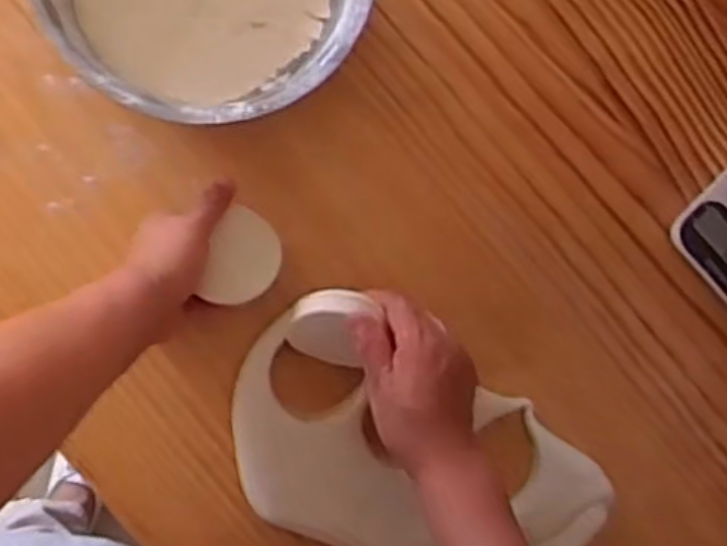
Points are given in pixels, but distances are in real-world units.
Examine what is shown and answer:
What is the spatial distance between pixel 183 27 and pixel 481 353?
13.73 inches

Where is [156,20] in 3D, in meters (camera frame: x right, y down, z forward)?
(-0.164, -0.200, 0.698)

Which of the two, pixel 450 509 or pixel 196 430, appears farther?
pixel 196 430

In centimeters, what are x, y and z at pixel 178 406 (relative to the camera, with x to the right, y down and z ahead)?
(-13.6, 9.8, 66.0)

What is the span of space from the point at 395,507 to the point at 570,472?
13.4 centimetres

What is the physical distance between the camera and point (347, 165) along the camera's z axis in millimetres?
692

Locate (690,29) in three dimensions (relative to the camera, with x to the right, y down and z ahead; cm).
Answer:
(27.2, -20.3, 74.4)

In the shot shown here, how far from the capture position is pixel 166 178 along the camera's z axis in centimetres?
67.6

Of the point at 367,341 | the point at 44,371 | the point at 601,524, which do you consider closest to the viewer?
the point at 44,371

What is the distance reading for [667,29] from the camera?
742 millimetres

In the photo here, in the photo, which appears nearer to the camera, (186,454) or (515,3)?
(186,454)

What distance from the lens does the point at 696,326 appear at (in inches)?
28.09

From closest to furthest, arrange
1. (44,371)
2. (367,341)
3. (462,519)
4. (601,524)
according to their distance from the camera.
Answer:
(44,371) < (462,519) < (367,341) < (601,524)

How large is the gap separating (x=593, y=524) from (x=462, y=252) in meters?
0.224

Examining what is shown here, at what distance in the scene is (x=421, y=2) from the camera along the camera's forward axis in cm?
72.7

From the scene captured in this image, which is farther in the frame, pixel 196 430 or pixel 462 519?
pixel 196 430

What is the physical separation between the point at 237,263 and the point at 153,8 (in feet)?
0.726

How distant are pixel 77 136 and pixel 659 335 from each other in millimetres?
477

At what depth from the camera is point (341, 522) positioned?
66.0 cm

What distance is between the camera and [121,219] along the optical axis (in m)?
0.671

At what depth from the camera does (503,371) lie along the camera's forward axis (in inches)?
27.59

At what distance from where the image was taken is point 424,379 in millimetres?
579

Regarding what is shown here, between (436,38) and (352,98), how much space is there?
0.093 meters
